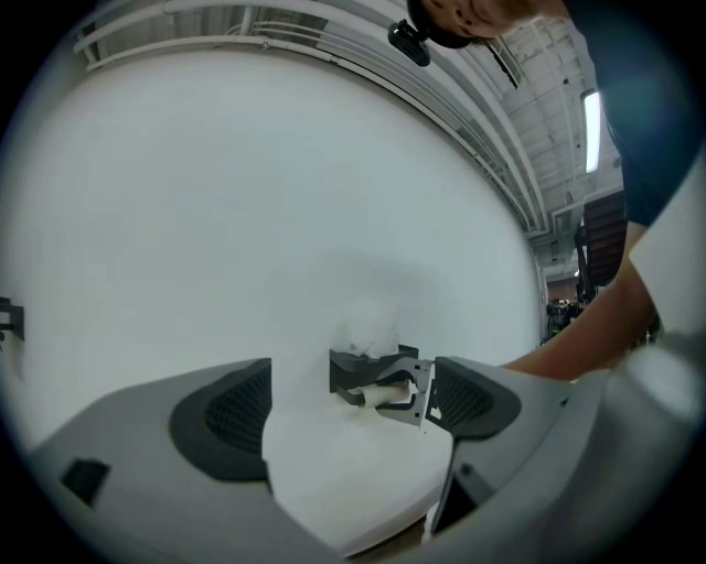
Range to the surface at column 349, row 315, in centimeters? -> 35.6 cm
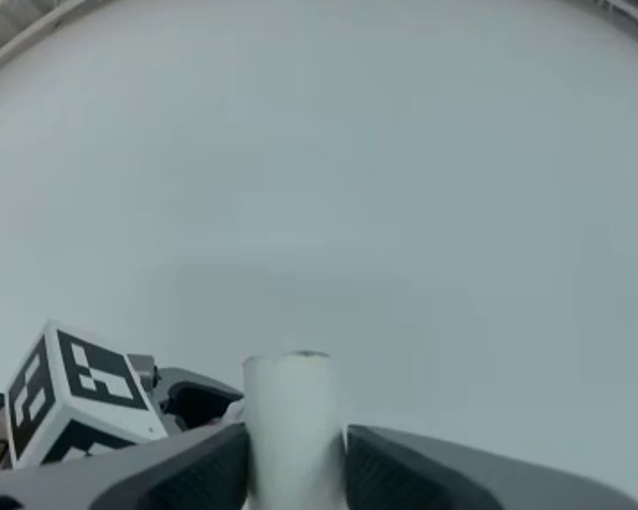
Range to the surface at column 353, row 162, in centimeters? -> 44.0 cm
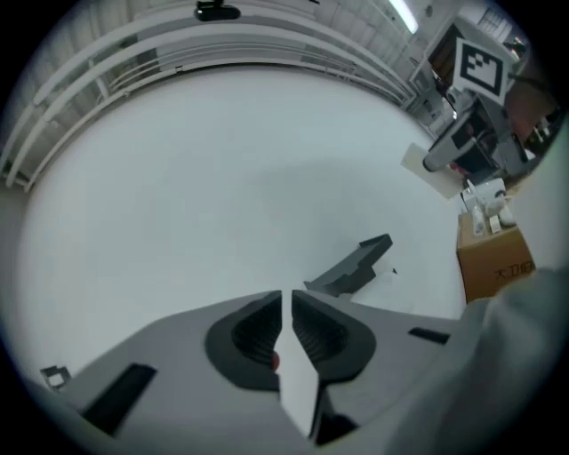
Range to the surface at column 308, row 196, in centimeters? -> 30.7 cm
